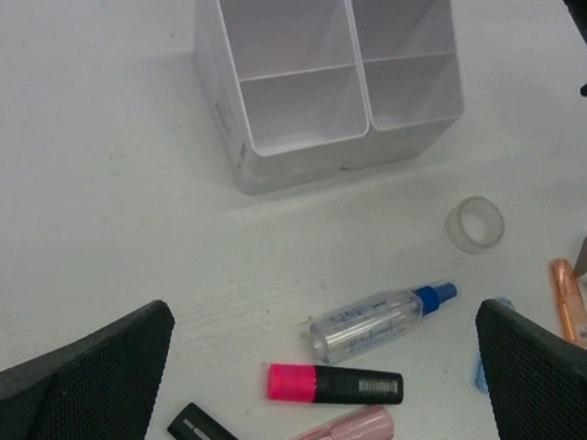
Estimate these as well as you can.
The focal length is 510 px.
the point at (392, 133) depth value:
39.9 centimeters
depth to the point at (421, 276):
43.1 centimeters
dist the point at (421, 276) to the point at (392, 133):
12.6 centimeters
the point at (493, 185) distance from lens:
48.7 centimeters
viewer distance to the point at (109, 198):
39.7 centimeters
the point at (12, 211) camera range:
37.9 centimeters
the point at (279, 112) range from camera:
40.2 centimeters
